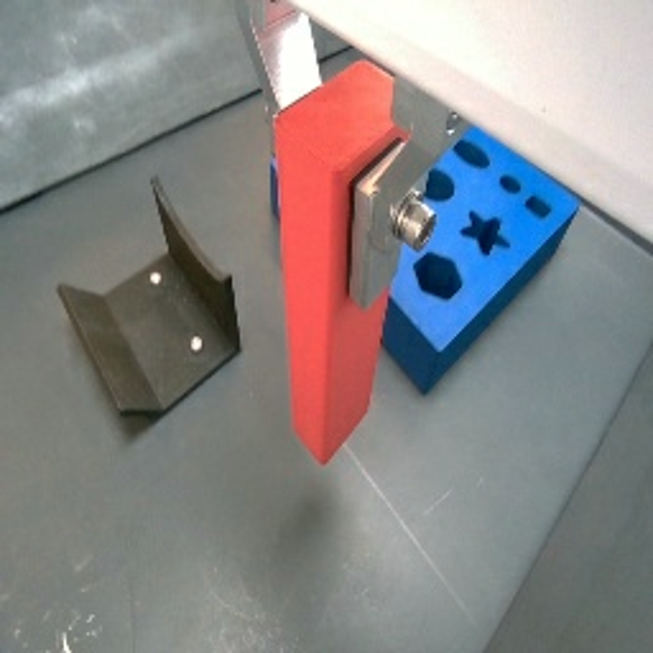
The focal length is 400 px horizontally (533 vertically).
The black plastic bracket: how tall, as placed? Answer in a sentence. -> In this pose, the height of the black plastic bracket is 2.3 inches.
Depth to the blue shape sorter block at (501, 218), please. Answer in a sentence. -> Along the camera's viewing axis, the blue shape sorter block at (501, 218) is 15.2 inches out.
